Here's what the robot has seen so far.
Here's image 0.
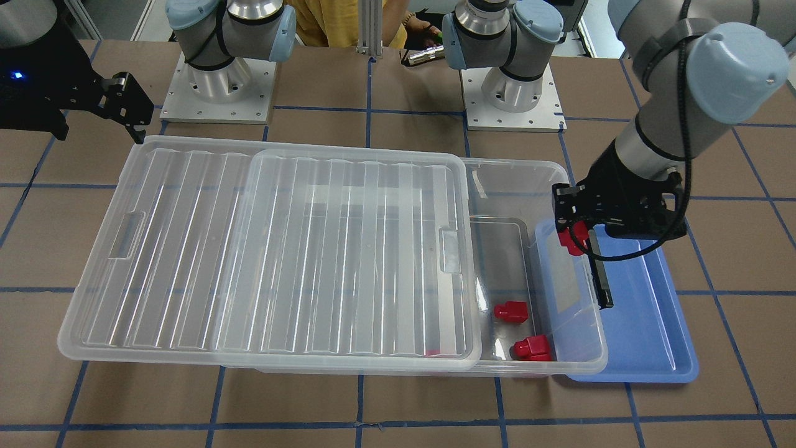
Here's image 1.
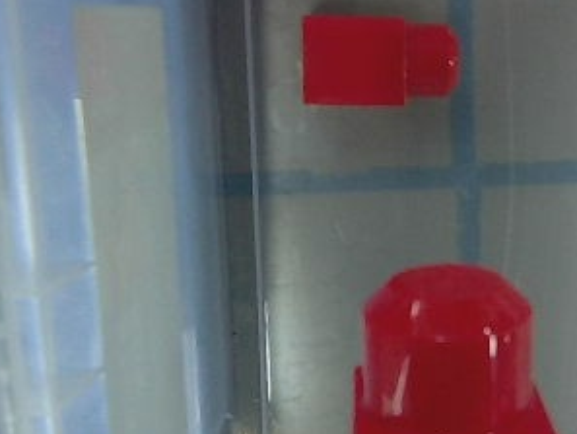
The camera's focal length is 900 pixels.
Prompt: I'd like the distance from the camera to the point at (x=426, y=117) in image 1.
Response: about 0.358 meters

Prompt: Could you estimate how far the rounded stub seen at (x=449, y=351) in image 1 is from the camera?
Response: about 0.131 meters

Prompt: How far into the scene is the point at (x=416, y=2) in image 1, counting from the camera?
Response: about 0.348 meters

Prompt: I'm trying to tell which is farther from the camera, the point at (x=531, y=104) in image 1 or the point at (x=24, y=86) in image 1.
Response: the point at (x=531, y=104) in image 1

